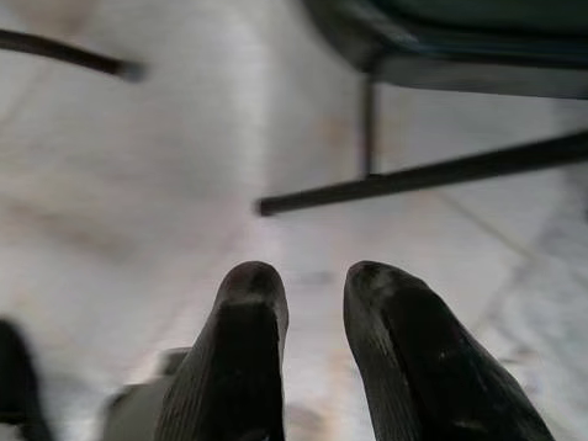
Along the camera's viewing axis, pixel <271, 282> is 9.3 cm out.
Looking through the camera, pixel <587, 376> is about 67.1 cm away.
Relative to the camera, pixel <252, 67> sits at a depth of 65.4 cm.
